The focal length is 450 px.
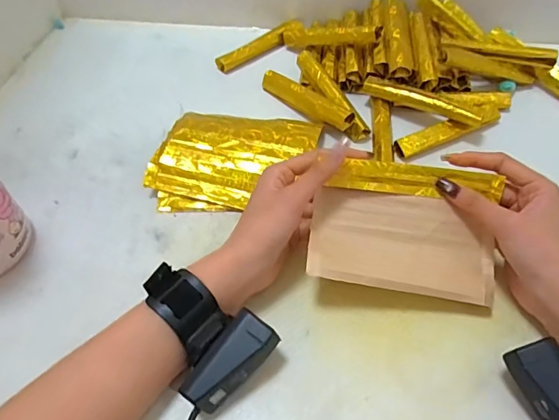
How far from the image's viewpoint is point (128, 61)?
0.58 meters

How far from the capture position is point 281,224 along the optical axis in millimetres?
343

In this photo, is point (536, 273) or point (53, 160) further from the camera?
point (53, 160)

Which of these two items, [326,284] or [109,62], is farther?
[109,62]

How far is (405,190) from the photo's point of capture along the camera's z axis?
1.222ft

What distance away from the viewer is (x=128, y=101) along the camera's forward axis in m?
0.53

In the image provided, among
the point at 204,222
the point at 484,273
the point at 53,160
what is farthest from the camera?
the point at 53,160

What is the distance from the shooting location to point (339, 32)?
530 mm

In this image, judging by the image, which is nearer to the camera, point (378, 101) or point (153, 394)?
point (153, 394)

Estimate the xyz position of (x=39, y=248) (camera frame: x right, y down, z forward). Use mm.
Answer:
(-216, 34, 417)

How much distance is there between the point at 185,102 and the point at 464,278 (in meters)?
0.36

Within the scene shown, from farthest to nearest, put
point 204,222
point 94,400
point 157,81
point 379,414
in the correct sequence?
point 157,81 > point 204,222 > point 379,414 > point 94,400

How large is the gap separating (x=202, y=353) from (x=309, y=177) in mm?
148

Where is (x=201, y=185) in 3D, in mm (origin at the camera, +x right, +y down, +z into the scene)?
(-75, -23, 438)

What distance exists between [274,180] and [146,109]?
23.4 cm

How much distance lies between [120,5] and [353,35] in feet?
1.09

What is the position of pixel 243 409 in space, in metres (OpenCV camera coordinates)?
(-0.025, 0.141, 0.322)

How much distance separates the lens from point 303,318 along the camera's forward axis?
1.193 ft

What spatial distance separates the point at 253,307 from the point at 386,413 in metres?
0.13

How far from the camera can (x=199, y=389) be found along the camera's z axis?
0.30m

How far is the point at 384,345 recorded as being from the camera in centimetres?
34.7

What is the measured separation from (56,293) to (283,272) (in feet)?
0.63

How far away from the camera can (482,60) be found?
0.51 meters
